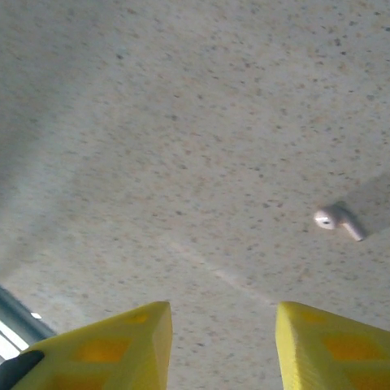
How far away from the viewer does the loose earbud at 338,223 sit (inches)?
Around 7.9 in

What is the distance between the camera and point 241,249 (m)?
Around 0.235 m

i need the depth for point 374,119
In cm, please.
Around 18.6 cm

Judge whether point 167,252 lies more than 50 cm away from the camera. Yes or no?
No

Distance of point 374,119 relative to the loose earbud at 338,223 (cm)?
Around 6.8 cm

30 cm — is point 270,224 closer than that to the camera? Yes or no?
Yes

